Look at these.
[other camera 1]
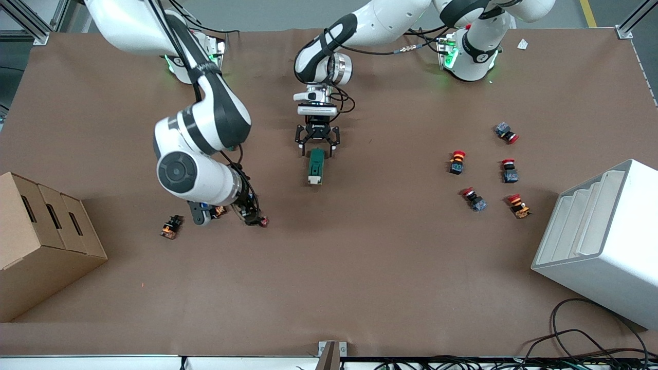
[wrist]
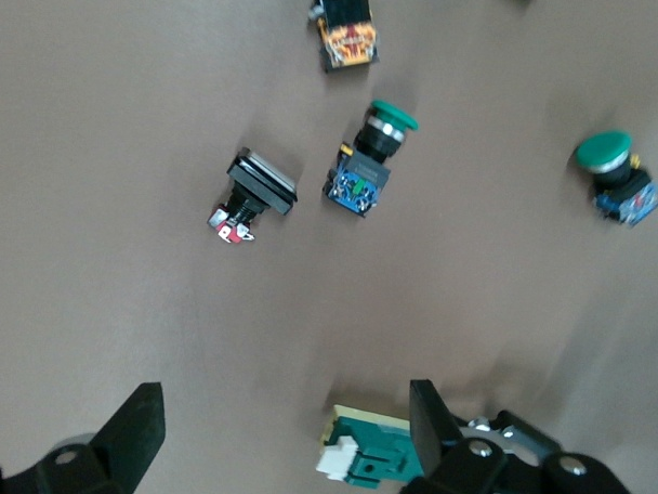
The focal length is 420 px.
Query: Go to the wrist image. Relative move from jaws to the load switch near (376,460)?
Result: 6.5 cm to the right, 15.1 cm down, 17.0 cm forward
